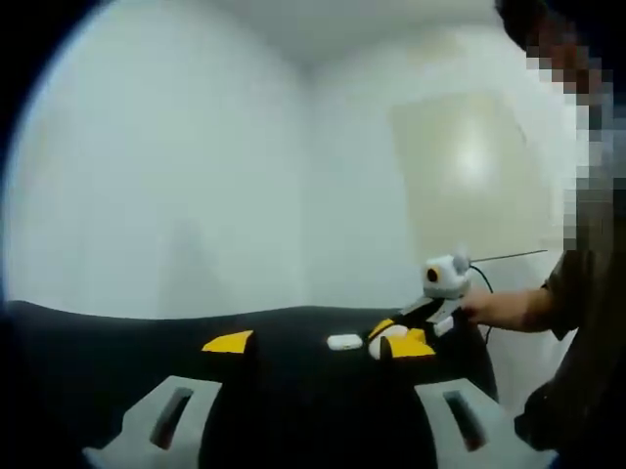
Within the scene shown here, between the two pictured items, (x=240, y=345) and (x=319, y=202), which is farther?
(x=319, y=202)

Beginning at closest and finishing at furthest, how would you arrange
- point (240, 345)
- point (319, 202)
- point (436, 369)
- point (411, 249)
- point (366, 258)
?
point (436, 369), point (240, 345), point (411, 249), point (366, 258), point (319, 202)

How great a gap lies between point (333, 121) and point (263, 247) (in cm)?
75.3

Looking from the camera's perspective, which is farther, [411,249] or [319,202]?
[319,202]

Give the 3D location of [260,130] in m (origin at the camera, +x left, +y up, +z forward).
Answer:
(0.266, 0.499, 0.816)

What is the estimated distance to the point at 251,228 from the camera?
0.755 metres

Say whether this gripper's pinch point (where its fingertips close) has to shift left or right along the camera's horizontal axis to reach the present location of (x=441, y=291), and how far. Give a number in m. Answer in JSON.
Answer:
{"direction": "right", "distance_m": 0.193}

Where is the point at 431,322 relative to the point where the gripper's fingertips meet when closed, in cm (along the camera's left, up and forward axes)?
(-15.7, -6.2, 11.4)

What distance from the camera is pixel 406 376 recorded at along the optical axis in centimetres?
6.3

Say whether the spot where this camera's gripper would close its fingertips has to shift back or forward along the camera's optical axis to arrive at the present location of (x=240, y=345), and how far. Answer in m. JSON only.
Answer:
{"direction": "back", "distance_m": 0.037}

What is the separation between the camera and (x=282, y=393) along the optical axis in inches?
6.78

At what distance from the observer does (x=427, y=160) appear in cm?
69.1

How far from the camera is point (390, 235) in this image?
0.760m

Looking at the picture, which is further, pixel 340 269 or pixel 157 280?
pixel 340 269

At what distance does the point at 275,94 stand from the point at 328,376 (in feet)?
3.944

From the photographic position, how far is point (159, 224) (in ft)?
1.534

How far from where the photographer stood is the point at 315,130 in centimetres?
104.7

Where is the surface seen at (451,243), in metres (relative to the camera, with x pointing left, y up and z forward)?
(-0.461, -0.010, 0.620)

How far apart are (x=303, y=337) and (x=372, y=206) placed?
59.4cm

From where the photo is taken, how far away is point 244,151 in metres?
0.741

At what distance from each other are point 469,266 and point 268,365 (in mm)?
336

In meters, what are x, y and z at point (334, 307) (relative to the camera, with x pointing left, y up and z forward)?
(-0.060, -0.275, 0.827)

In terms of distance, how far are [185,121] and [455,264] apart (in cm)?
85.6

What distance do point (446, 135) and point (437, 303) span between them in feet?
2.355

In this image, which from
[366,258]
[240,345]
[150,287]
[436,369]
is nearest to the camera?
[436,369]

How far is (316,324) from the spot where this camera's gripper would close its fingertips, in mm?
434

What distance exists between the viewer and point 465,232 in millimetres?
592
